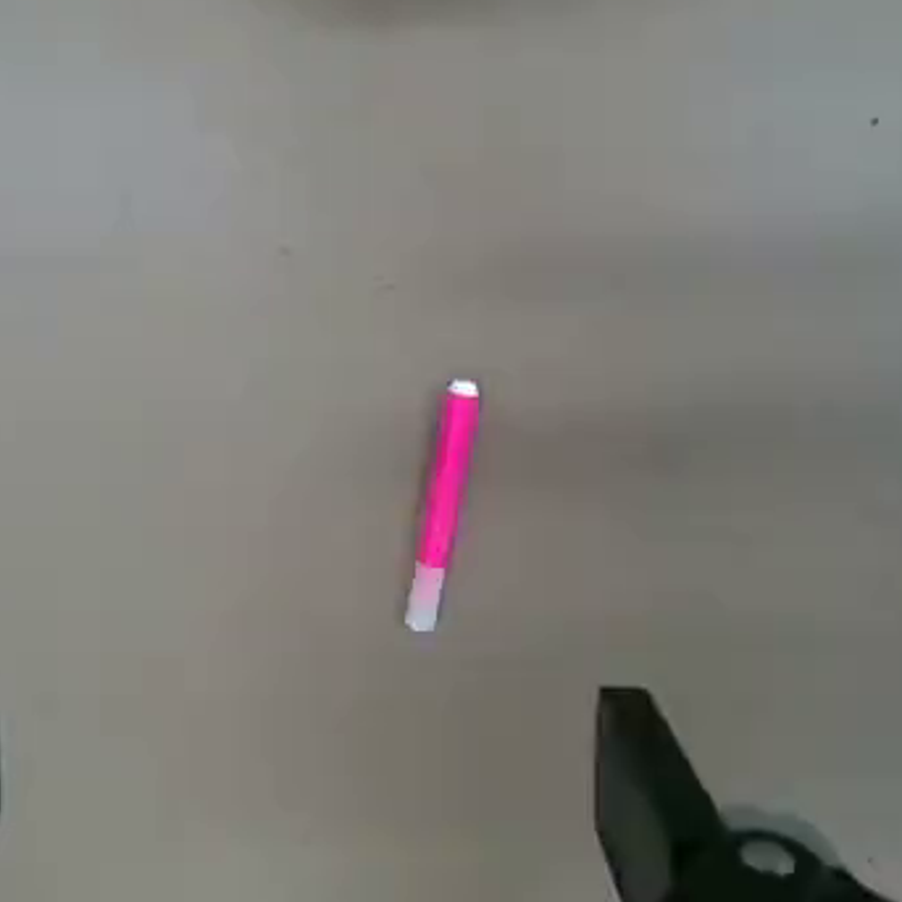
Q: left/right distance from the fingertips to the pink pen
1. left by 1.7 inches 2. right by 1.7 inches
A: 2.
Q: How far ahead along the tool axis is the pink pen from the TCP?
1. 4.9 inches 2. 8.4 inches 3. 14.2 inches
A: 3.
